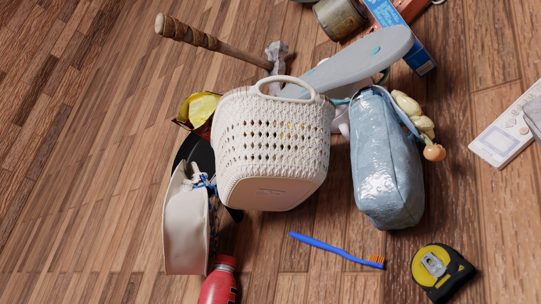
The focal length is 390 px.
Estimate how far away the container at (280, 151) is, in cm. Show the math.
Opposite edges: (274, 75), (274, 211)
Actual size across the line of sight ≈ 21.9 cm
Size in pixels = 211 - 75 = 136 px
Depth = focal length · actual size / size in pixels = 390 · 21.9 / 136 = 62.8 cm
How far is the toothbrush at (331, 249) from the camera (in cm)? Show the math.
Opposite edges: (289, 235), (383, 262)
Actual size across the line of sight ≈ 14.7 cm
Size in pixels = √((383 - 289)² + (262 - 235)²) = 98 px
Depth = focal length · actual size / size in pixels = 390 · 14.7 / 98 = 58.5 cm
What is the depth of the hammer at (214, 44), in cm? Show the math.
Opposite edges: (157, 16), (284, 84)
Actual size across the line of sight ≈ 29.6 cm
Size in pixels = √((284 - 157)² + (84 - 16)²) = 144 px
Depth = focal length · actual size / size in pixels = 390 · 29.6 / 144 = 80.2 cm
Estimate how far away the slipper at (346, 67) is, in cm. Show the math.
Opposite edges: (280, 97), (411, 31)
Actual size across the line of sight ≈ 23.1 cm
Size in pixels = √((411 - 280)² + (97 - 31)²) = 147 px
Depth = focal length · actual size / size in pixels = 390 · 23.1 / 147 = 61.3 cm
